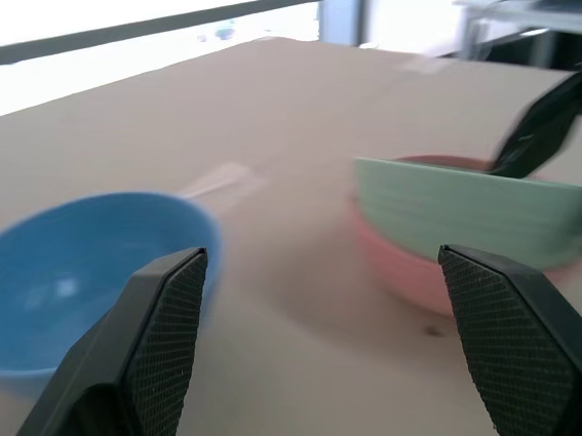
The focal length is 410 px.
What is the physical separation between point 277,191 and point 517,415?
311 mm

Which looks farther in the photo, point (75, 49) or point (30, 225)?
point (75, 49)

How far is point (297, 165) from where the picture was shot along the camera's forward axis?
16.06 inches

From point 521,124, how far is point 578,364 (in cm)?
20.8

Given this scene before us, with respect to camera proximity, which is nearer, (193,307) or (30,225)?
(193,307)

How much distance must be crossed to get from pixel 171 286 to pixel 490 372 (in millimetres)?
65

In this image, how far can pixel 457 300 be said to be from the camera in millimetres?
96

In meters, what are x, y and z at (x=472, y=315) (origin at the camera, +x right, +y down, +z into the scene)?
(0.039, 0.021, 0.087)

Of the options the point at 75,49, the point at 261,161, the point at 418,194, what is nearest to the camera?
the point at 418,194

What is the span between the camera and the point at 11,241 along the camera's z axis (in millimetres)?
238

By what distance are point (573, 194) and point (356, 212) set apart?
10.6 cm

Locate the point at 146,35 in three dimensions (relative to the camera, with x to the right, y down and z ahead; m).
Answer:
(-0.319, -0.404, 0.889)

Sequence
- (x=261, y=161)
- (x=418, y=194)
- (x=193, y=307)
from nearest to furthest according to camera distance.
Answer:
(x=193, y=307) → (x=418, y=194) → (x=261, y=161)

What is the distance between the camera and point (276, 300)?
25.9 centimetres

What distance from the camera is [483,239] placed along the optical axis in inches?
7.70

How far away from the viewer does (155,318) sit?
0.067m

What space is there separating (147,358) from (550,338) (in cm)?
6.3

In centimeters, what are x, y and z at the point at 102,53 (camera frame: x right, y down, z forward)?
(-40.5, -35.3, 86.1)

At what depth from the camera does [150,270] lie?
3.21 inches

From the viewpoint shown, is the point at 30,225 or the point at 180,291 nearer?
the point at 180,291

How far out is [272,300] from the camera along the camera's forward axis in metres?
0.259

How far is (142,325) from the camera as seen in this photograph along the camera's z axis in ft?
0.212

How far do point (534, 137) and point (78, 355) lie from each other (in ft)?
0.802
